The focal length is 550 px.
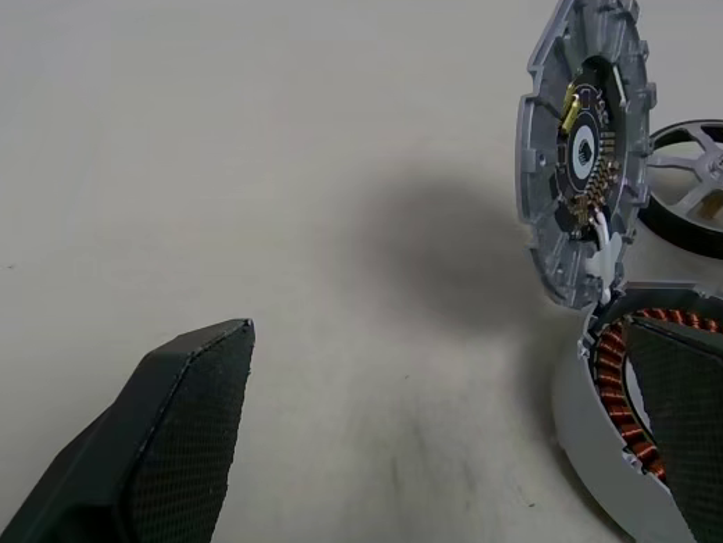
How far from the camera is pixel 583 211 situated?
138mm

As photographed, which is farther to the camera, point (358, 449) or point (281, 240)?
point (281, 240)

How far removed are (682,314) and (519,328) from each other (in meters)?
0.04

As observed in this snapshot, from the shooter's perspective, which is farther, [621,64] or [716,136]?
[716,136]

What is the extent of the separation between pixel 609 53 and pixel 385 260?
8.7 cm

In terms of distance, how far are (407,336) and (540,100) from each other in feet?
0.26

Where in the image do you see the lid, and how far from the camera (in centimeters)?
(587, 160), 14.0 centimeters

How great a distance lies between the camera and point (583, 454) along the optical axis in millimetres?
120

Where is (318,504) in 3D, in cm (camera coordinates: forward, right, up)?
(12.6, -1.0, -5.4)

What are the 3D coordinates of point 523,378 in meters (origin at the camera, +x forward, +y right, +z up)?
(0.158, 0.047, -0.031)

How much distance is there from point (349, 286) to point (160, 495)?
0.11 m

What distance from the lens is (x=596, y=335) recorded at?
140 millimetres

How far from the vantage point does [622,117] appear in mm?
150

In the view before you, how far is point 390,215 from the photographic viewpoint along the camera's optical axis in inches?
7.65

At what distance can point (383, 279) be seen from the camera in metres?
0.18

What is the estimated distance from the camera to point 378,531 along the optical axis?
124 mm

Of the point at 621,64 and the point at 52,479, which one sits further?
the point at 621,64

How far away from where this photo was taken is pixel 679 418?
0.08 metres
